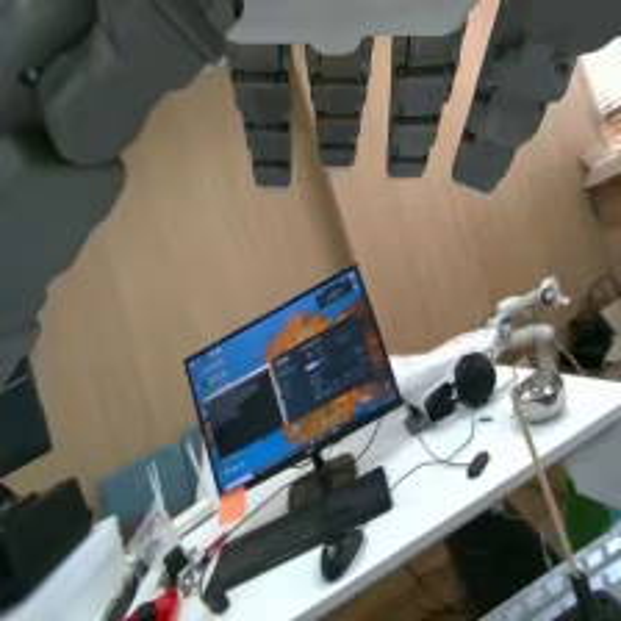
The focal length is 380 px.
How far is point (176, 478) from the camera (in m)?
2.394
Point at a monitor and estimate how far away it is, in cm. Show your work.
Position in the image: (286, 386)
Edges: (203, 433), (379, 334)
Span in pixels = √((379 - 203)² + (433 - 334)²) = 202 px
Actual span ≈ 54.4 cm
Depth = focal length × actual span / span in pixels = 380 × 54.4 / 202 = 102.3 cm
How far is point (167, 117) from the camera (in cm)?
279.7
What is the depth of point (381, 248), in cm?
266.3
